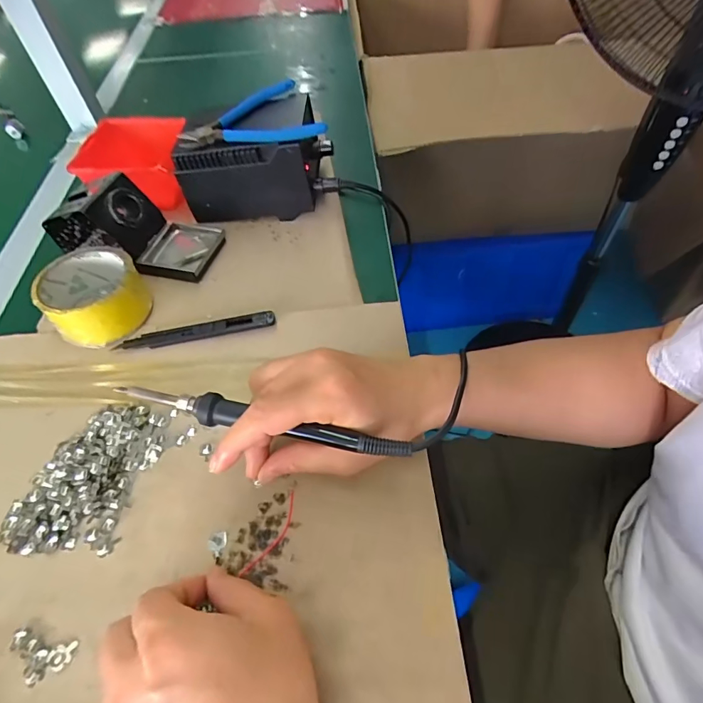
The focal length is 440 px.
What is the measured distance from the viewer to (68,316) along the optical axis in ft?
1.241

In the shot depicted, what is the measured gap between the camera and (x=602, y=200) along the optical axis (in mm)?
859

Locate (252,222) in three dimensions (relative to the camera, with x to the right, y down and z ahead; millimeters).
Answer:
(-112, -147, 502)

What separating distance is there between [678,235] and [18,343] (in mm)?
1904

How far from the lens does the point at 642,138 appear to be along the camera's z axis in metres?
0.635

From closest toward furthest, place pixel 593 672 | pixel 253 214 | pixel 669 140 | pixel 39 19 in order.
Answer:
pixel 593 672 < pixel 253 214 < pixel 39 19 < pixel 669 140

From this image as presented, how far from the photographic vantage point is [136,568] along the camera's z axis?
0.959 feet

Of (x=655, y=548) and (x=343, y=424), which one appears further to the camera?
(x=655, y=548)

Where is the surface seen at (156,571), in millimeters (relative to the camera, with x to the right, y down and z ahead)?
(-127, 144, 289)

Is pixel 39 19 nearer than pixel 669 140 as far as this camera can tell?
Yes

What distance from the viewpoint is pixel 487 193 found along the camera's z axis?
0.845 metres

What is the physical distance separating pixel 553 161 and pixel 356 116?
1.148 feet

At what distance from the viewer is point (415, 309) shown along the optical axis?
128.5 centimetres

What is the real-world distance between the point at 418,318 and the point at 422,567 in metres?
1.069

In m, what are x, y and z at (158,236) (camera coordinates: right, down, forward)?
(-0.208, -0.124, 0.476)

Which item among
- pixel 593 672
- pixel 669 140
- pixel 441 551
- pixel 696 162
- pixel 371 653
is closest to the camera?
pixel 371 653

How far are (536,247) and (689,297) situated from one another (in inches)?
15.76

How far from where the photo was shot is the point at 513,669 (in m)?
0.362

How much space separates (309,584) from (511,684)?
21.0 centimetres

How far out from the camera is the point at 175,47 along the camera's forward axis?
98.7 cm

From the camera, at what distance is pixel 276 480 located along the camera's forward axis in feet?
1.060

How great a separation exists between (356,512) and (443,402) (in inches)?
3.88
